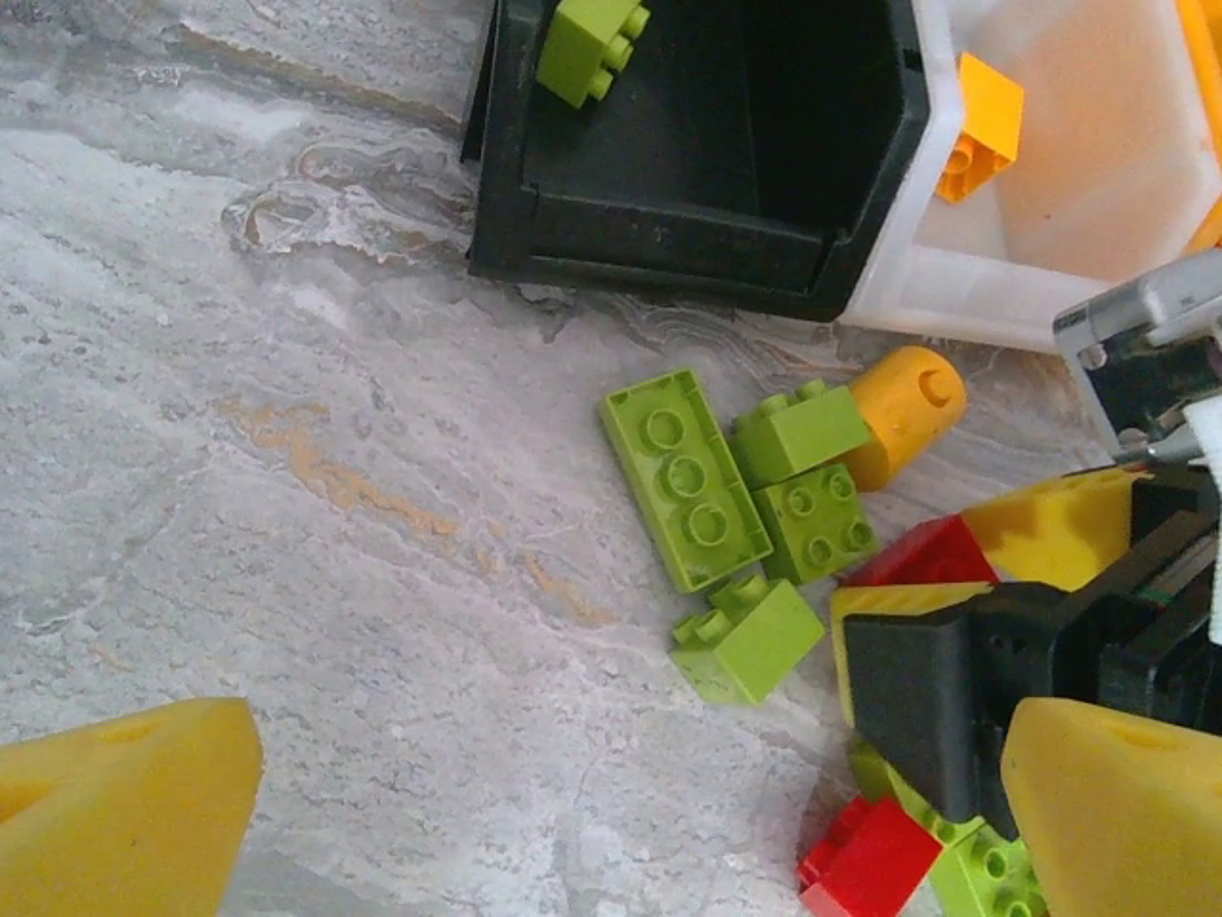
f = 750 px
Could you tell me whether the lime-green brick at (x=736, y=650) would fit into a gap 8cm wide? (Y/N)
Y.
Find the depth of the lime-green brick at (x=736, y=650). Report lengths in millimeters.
200mm.
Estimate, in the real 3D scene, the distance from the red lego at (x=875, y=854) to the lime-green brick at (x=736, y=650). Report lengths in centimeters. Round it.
7cm.
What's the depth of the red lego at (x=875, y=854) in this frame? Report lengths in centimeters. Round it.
20cm.
